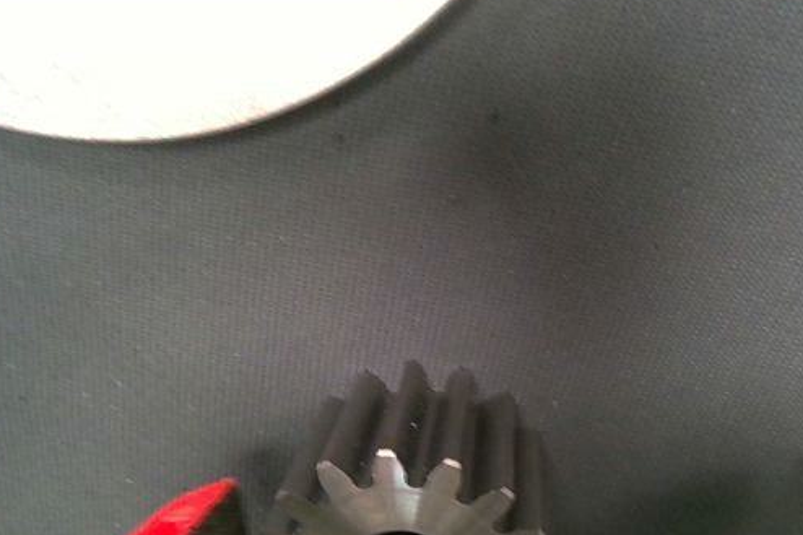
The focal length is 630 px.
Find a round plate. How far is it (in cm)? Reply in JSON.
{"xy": [143, 43], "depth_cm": 7.6}
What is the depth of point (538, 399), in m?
0.104
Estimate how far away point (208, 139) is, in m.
0.087
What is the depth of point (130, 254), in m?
0.095
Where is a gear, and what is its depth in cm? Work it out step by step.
Pixel: (407, 522)
Endpoints: (267, 524), (540, 506)
Apparent size = √((540 − 267)² + (524 − 506)²) = 274 px
Real size ≈ 3.8 cm
Distance = focal length × real size / apparent size = 630 × 3.8 / 274 = 8.7 cm
